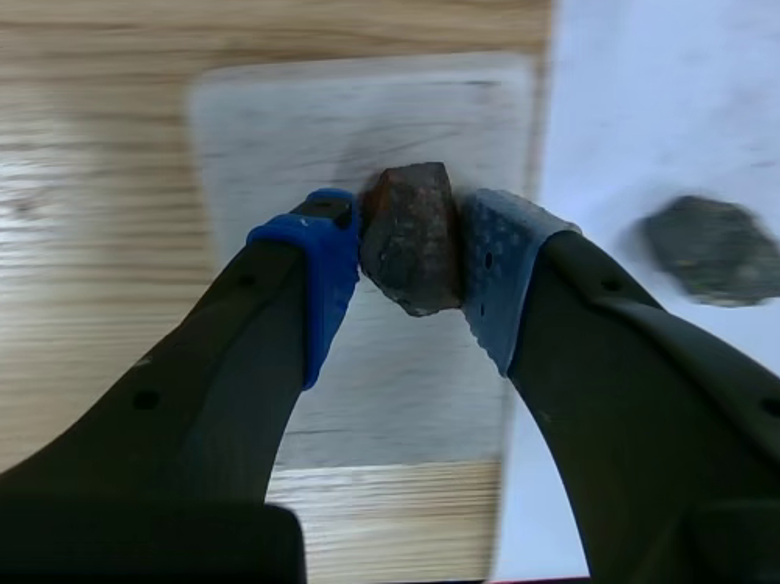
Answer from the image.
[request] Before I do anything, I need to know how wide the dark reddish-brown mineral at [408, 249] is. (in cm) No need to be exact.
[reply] 2 cm
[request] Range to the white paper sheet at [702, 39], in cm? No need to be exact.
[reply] 11 cm
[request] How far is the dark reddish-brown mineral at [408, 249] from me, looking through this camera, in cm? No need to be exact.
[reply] 13 cm
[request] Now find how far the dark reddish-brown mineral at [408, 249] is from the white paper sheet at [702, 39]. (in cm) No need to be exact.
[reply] 7 cm
